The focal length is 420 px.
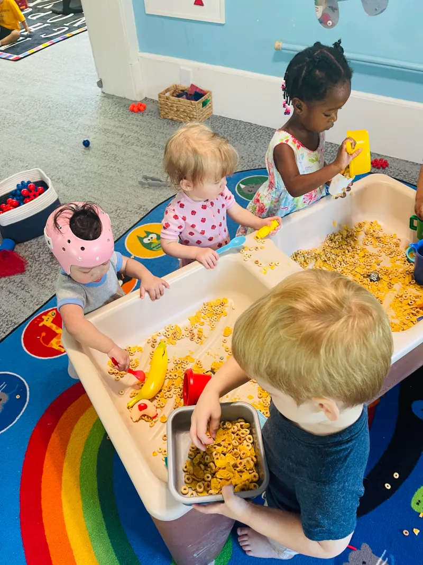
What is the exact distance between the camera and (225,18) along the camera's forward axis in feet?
7.32

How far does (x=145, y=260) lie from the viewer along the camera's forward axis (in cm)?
169

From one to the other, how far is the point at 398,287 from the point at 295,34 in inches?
59.0

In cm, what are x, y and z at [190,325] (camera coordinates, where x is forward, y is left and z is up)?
(111, 5, -11)

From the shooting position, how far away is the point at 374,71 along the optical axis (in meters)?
2.02

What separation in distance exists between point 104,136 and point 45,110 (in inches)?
24.0

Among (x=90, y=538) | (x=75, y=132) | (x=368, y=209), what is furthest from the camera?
(x=75, y=132)

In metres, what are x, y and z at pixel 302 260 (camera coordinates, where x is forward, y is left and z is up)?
(1.30, -0.28, 0.07)

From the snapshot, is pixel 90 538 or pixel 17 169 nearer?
pixel 90 538

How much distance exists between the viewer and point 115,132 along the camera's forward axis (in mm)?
2525

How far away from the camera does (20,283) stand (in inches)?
65.2

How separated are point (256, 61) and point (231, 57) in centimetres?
16

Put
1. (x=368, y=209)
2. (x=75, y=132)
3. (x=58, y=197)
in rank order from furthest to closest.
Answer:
(x=75, y=132) > (x=58, y=197) > (x=368, y=209)

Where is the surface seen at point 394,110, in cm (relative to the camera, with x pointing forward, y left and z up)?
(205, -89, 83)

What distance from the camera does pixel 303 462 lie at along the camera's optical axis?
0.60 metres

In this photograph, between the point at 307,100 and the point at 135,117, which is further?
the point at 135,117

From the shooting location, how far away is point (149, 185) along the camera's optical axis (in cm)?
210

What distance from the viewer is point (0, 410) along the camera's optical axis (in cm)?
126

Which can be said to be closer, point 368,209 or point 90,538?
point 90,538

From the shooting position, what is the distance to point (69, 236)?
85cm

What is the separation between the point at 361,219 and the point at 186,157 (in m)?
0.73

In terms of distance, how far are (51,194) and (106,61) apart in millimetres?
1409

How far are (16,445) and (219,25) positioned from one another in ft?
7.29
